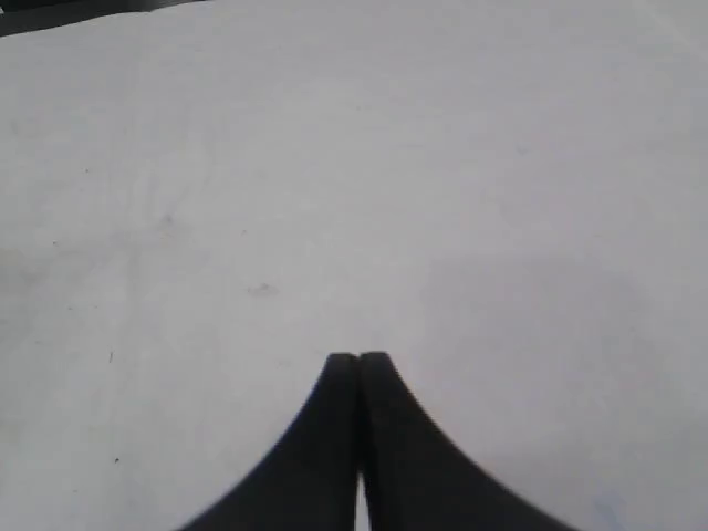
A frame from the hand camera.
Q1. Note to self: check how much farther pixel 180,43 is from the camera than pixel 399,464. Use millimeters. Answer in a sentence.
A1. That's about 448 millimeters.

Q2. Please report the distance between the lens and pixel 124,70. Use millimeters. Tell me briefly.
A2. Approximately 505 millimeters.

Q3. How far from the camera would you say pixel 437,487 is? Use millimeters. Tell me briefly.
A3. Roughly 69 millimeters from the viewpoint.

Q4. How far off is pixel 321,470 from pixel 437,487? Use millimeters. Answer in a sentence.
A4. It comes to 16 millimeters.

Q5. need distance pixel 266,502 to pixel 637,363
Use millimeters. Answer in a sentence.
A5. It's about 286 millimeters.

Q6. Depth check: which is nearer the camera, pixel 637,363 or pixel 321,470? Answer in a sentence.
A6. That would be pixel 321,470.

